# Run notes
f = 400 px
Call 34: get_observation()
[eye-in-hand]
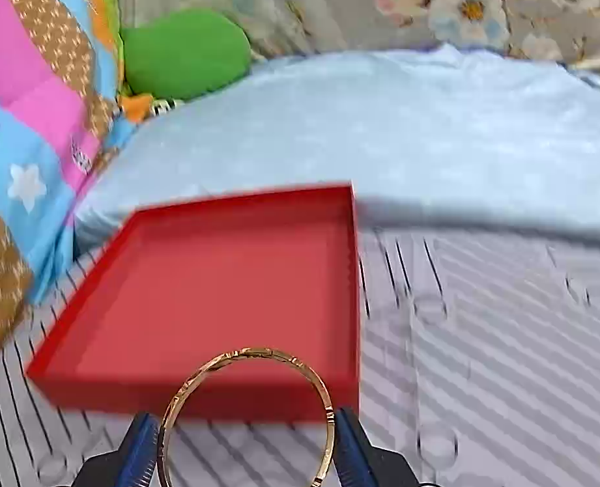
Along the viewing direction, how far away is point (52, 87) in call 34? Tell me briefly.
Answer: Depth: 20.4 inches.
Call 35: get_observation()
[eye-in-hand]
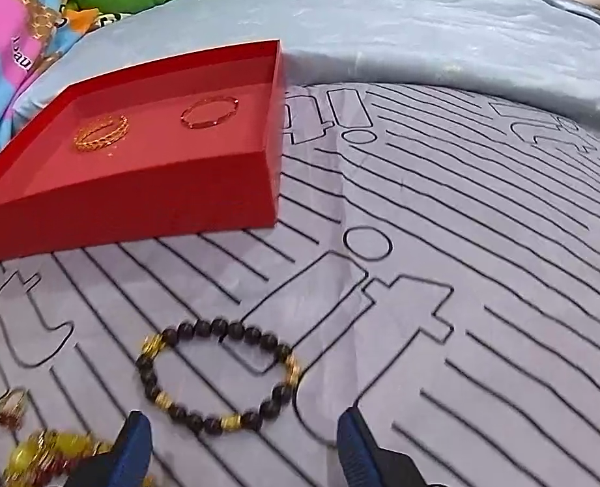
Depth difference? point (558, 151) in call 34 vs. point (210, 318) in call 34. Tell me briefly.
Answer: 5.4 inches.
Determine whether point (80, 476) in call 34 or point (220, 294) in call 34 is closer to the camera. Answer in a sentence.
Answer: Point (80, 476) in call 34 is nearer the lens.
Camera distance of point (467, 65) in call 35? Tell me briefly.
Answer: Roughly 14.0 inches from the viewpoint.
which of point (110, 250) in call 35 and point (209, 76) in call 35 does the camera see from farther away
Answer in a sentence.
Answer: Point (209, 76) in call 35 is the more distant one.
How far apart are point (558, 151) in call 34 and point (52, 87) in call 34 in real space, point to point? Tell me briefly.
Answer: ~29.2 inches
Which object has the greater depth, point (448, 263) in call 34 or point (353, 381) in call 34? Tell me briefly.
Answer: Farther: point (448, 263) in call 34
